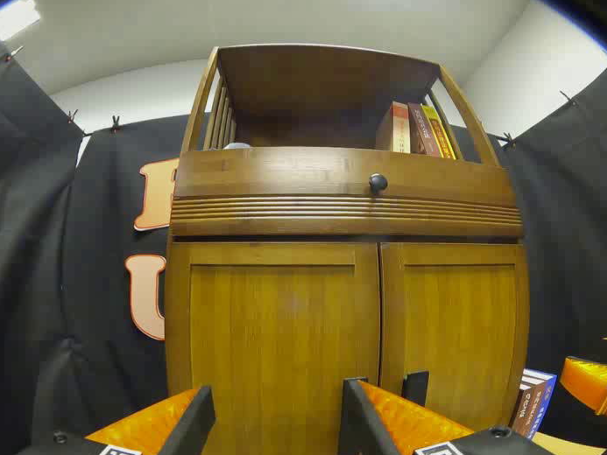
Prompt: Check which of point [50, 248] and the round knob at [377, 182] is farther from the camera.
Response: point [50, 248]

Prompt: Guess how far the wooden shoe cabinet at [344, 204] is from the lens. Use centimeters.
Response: 38.9 centimeters

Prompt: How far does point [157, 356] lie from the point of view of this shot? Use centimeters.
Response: 74.8 centimeters

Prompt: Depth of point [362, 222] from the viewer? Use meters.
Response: 0.381 meters

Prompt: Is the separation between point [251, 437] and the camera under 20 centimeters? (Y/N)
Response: N

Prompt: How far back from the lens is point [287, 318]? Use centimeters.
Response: 34.0 centimeters

